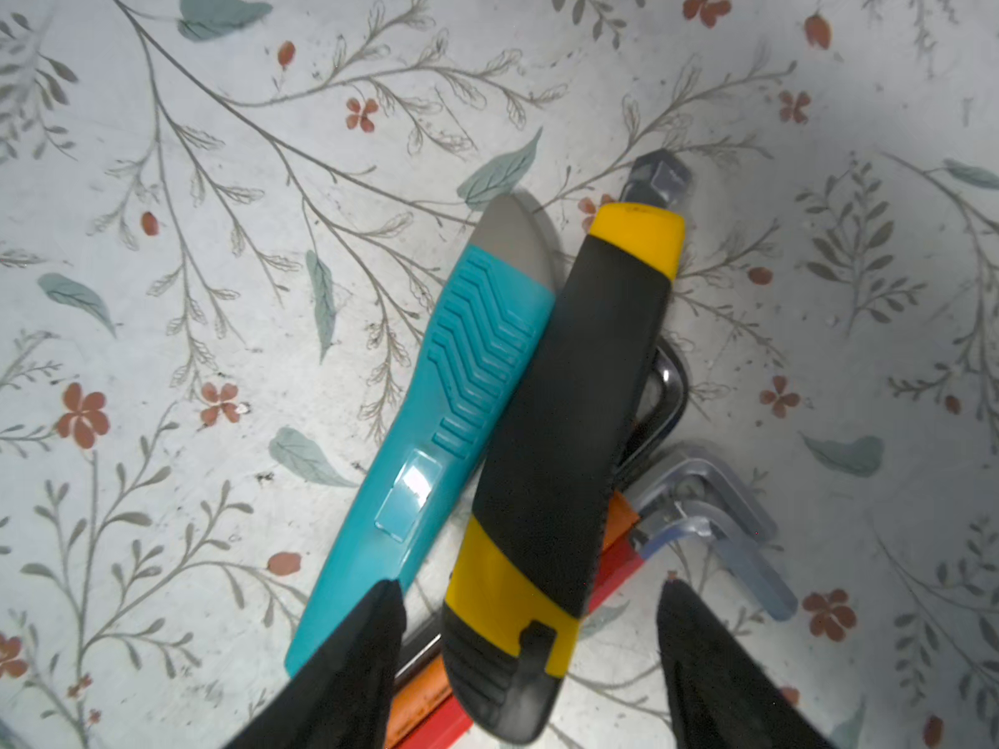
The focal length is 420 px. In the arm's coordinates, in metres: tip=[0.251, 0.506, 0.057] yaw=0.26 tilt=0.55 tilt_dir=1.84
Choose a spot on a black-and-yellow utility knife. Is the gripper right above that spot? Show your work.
Black-and-yellow utility knife: pixel (522, 575)
Where the gripper would land: (528, 574)
Error right in the picture ≈ -0.001 m
Error up in the picture ≈ 0.000 m
Picture right, in the arm's axes = (cos(yaw), sin(yaw)) = (cos(0.26), sin(0.26)) = (0.966, 0.257)
Picture up, in the arm's axes = (-sin(yaw), cos(yaw)) = (-0.257, 0.966)
Move = error right × picture right + error up × picture up = -0.001 × (0.966, 0.257) + 0.000 × (-0.257, 0.966) = (-0.001, 0.000) m
New position = tip + move = (0.251, 0.506) + (-0.001, 0.000) = (0.250, 0.506) m
Length of the move = √((-0.001)² + 0.000²) = 0.001 m
Lined up (within 0.02 m)? 0.001 < 0.02, so yes
